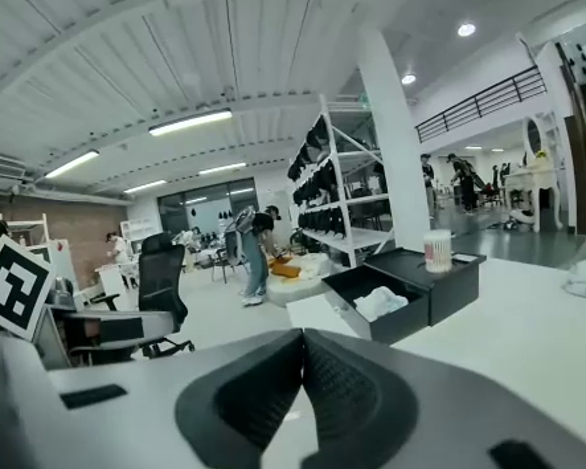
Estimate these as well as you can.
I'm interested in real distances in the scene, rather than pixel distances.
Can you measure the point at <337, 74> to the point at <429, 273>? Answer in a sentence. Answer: The distance of the point at <337, 74> from the point at <429, 273> is about 3.00 meters.
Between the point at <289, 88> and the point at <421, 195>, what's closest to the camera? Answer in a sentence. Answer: From the camera's viewpoint, the closer of the point at <289, 88> and the point at <421, 195> is the point at <421, 195>.
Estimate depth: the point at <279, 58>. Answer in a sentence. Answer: Looking through the camera, the point at <279, 58> is about 2.01 meters away.
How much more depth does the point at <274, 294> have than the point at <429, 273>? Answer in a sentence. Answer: The depth of the point at <274, 294> exceeds that of the point at <429, 273> by 1.97 meters.
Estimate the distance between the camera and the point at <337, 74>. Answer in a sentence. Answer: The depth of the point at <337, 74> is 2.26 meters.
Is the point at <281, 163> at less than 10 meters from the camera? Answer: yes
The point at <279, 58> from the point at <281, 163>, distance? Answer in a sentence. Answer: The straight-line distance between the point at <279, 58> and the point at <281, 163> is 2.76 meters.
